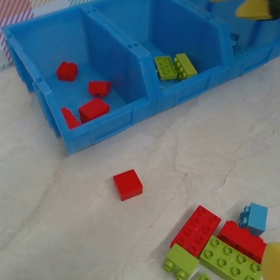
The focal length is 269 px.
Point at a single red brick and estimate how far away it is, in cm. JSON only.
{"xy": [128, 184], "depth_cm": 35.6}
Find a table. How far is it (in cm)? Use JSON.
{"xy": [14, 197], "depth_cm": 37.2}
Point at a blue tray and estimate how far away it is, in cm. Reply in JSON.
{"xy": [116, 128], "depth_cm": 40.7}
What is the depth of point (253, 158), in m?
0.403
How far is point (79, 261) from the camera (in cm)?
31.7
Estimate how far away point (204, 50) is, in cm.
47.2
